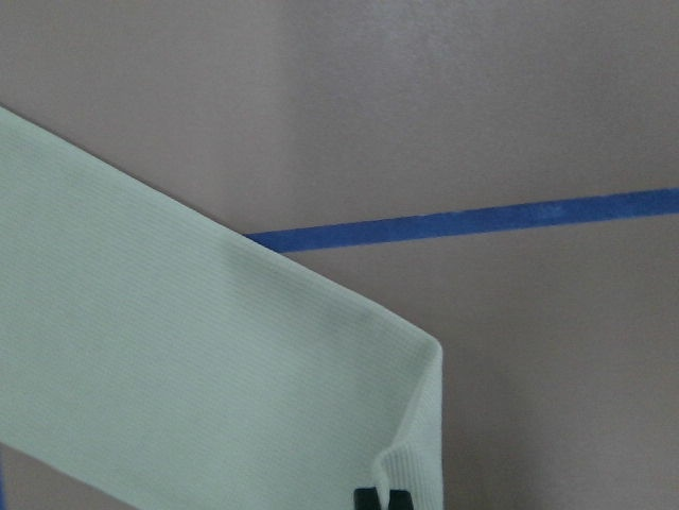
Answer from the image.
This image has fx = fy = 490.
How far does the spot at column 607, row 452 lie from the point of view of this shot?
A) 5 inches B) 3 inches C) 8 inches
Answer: C
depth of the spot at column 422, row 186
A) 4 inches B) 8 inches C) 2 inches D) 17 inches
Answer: B
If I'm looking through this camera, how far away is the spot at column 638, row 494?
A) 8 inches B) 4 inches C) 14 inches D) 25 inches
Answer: A
